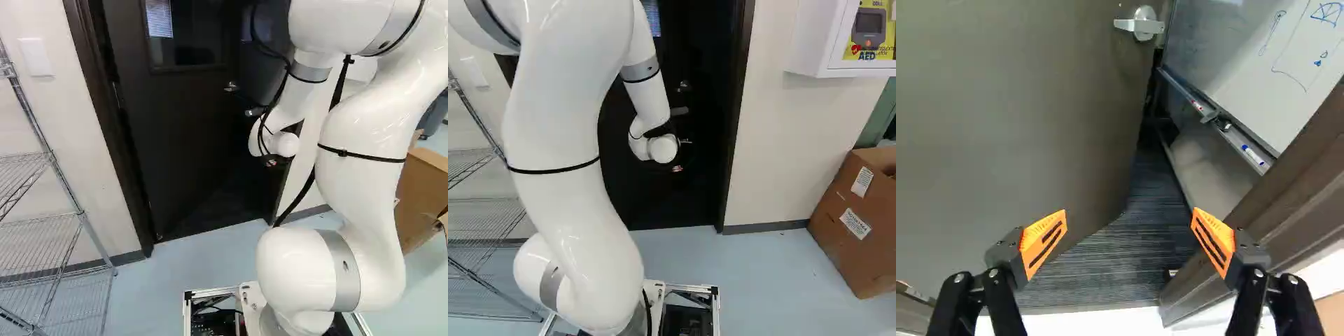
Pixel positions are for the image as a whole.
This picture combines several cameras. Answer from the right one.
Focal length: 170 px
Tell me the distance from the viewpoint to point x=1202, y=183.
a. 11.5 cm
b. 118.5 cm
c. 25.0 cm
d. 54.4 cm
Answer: b
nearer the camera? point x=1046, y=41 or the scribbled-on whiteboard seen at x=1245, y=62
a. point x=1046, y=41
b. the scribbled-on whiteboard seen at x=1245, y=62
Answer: a
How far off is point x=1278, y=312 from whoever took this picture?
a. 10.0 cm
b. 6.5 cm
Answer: a
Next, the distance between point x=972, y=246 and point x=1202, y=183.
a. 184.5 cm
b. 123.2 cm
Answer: b
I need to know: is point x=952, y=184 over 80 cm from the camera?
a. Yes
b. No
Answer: b
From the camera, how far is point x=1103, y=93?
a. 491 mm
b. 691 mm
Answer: a
